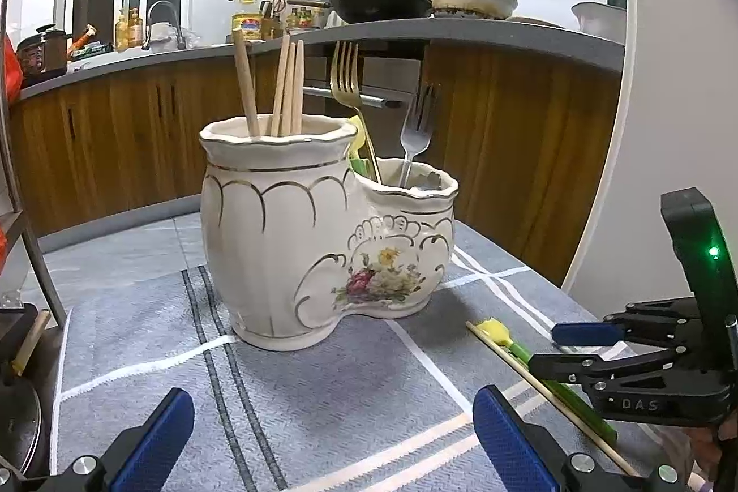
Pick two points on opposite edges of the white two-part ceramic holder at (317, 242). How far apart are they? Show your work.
True size ≈ 13.7 cm
Edges: (328, 117), (330, 333)
Apparent size = √((330 − 328)² + (333 − 117)²) = 216 px
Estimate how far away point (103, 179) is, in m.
1.231
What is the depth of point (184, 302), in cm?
24.7
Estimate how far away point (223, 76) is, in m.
1.254
